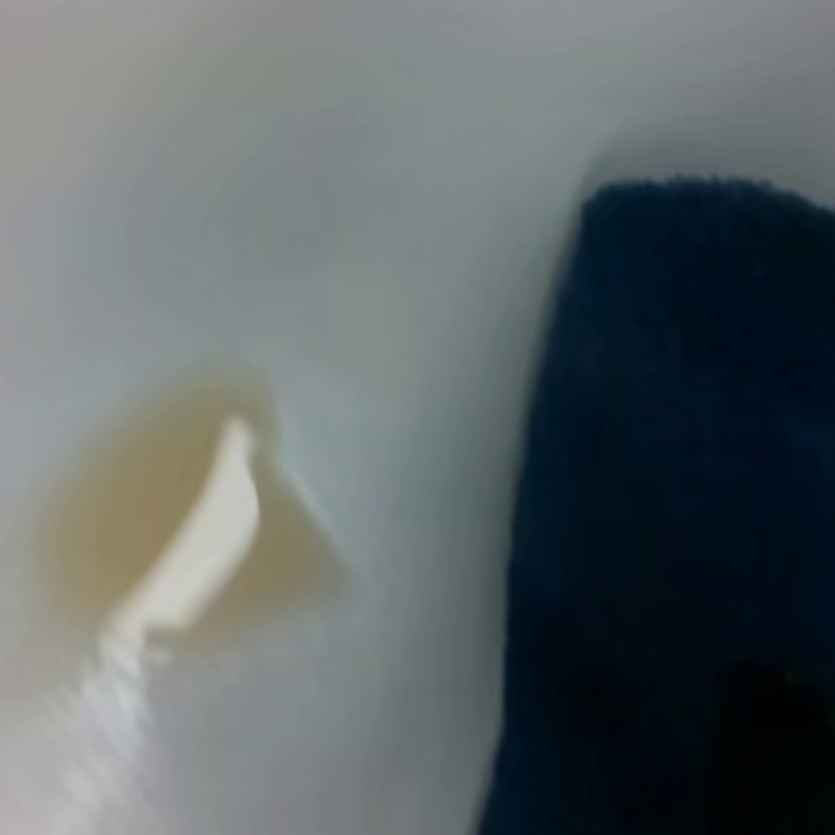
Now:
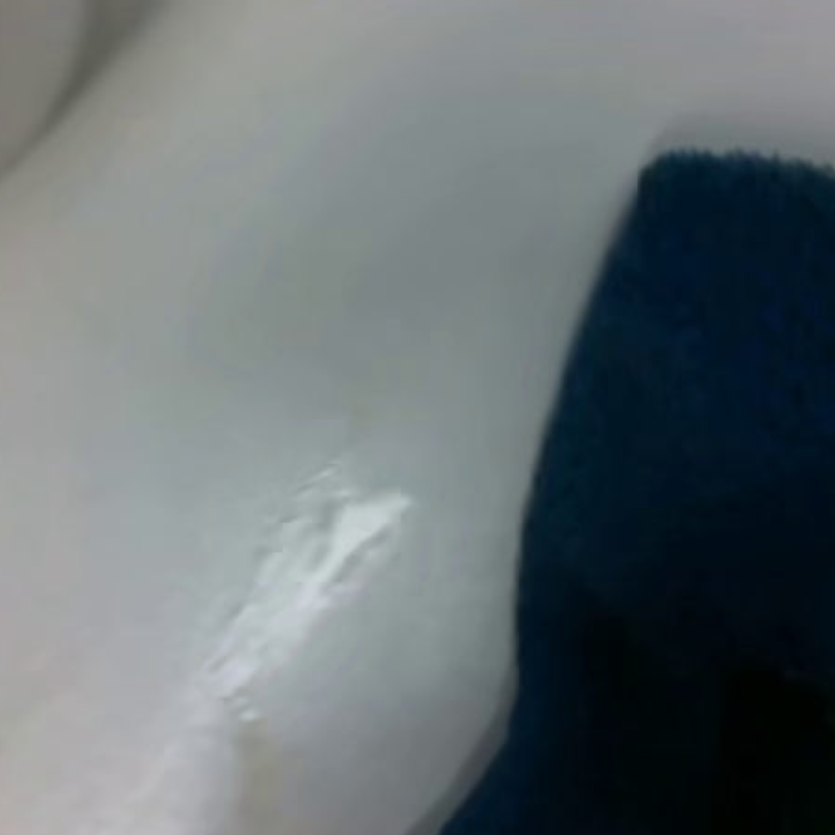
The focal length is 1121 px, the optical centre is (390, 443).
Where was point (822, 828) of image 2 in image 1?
on the gripper
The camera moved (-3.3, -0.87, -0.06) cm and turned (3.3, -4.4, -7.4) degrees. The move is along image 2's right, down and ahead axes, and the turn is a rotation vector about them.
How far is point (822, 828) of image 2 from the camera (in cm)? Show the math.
Same point in image 1: it moves with the camera, so can't triangulate
Depth ≈ 9.1 cm
